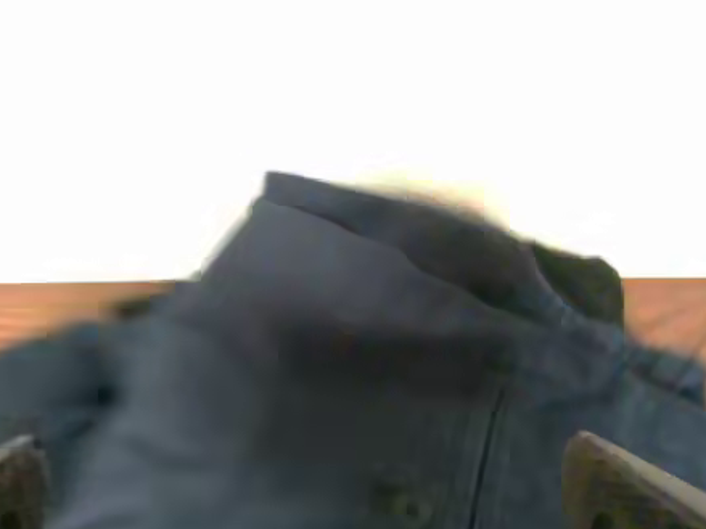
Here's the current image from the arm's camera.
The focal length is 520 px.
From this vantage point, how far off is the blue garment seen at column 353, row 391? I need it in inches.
8.7
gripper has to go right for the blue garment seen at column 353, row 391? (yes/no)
Yes
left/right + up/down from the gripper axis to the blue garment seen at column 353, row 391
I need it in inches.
0.9 to the right, 2.4 down
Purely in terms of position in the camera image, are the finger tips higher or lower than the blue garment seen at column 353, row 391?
Lower
